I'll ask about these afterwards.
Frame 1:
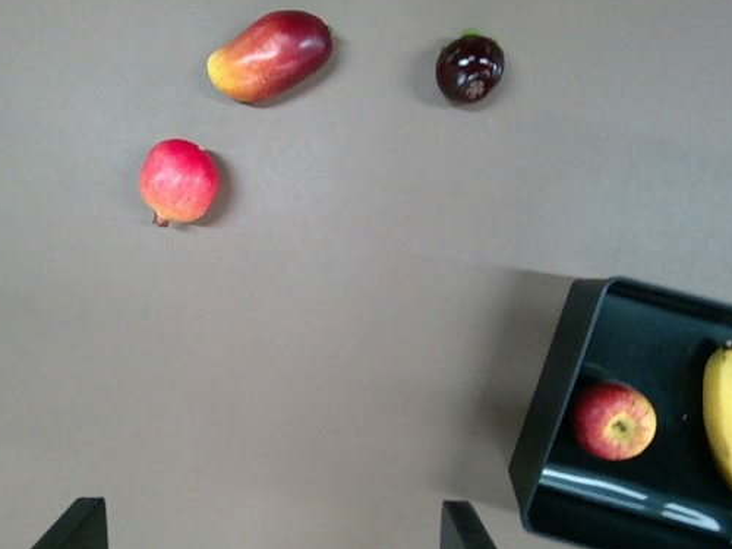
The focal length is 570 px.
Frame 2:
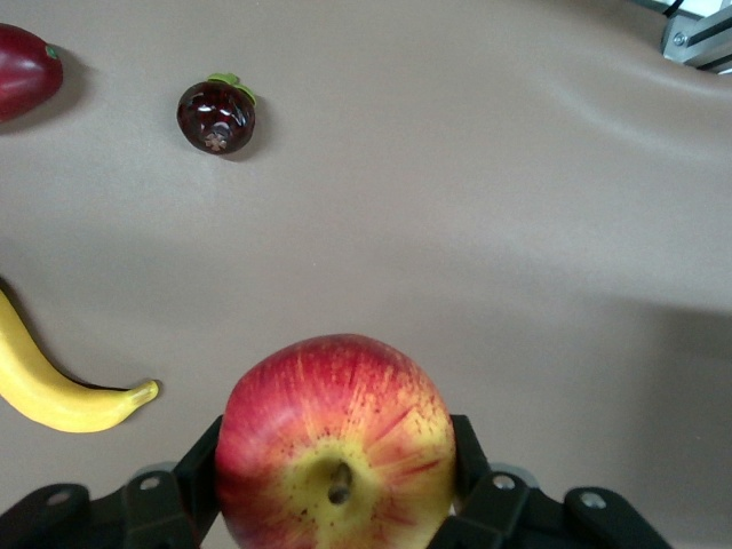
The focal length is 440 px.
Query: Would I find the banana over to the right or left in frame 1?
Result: right
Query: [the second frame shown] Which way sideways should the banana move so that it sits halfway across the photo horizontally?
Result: right
